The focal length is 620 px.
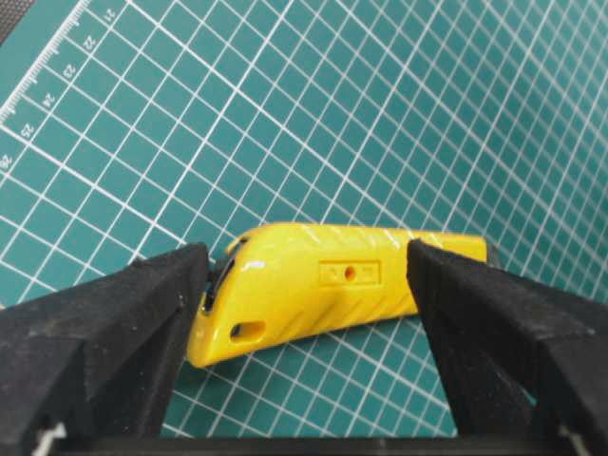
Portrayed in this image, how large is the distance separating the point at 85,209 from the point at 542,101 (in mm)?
190

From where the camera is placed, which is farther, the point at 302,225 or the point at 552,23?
the point at 552,23

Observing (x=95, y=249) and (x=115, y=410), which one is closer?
(x=115, y=410)

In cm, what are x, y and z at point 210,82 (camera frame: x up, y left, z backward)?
(4.6, 2.7, -18.3)

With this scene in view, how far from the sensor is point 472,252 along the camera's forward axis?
22.5 centimetres

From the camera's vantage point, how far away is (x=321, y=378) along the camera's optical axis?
0.210 metres

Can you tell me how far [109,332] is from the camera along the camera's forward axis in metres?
0.087

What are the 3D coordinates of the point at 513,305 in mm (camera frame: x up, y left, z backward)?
(-11, -36, -104)

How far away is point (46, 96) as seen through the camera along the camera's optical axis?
160mm

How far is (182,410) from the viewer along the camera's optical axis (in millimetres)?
186

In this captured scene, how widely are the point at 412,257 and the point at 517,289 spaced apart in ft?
0.144

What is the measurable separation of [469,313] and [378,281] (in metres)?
0.072

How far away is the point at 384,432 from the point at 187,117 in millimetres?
132

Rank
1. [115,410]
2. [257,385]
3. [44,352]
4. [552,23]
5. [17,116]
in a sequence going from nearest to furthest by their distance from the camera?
1. [44,352]
2. [115,410]
3. [17,116]
4. [257,385]
5. [552,23]

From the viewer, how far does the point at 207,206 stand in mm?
185

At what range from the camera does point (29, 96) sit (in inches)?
6.24

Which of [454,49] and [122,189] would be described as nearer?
[122,189]

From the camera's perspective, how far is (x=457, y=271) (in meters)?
0.126

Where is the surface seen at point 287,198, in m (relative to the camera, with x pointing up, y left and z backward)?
(0.013, 0.004, -0.199)

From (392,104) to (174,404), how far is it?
0.408 feet

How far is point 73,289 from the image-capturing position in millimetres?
104

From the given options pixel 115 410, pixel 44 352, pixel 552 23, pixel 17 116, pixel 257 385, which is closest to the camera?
pixel 44 352

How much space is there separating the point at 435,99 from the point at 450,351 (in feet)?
0.407
